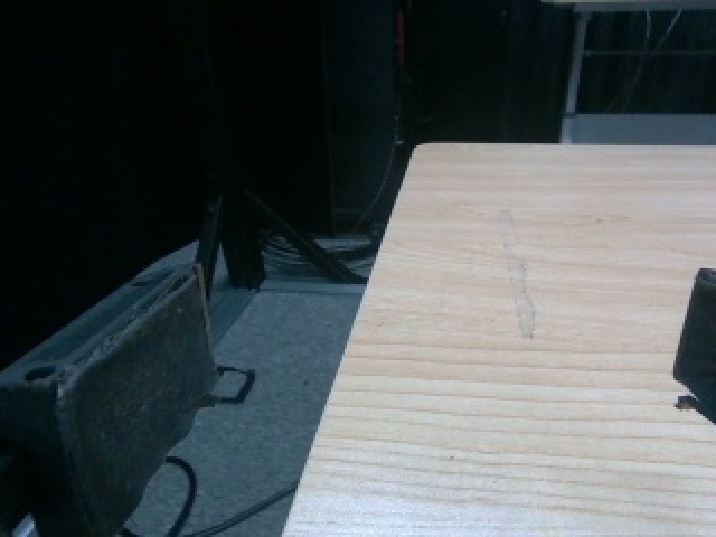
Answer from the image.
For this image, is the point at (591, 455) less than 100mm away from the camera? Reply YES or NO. NO.
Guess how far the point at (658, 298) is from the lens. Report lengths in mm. 236mm.
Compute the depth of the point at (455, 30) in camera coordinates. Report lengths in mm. 1238mm.
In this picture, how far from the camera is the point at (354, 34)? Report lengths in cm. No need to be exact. 126cm.
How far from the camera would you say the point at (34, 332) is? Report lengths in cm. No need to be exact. 91cm.
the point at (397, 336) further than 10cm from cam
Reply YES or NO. YES.
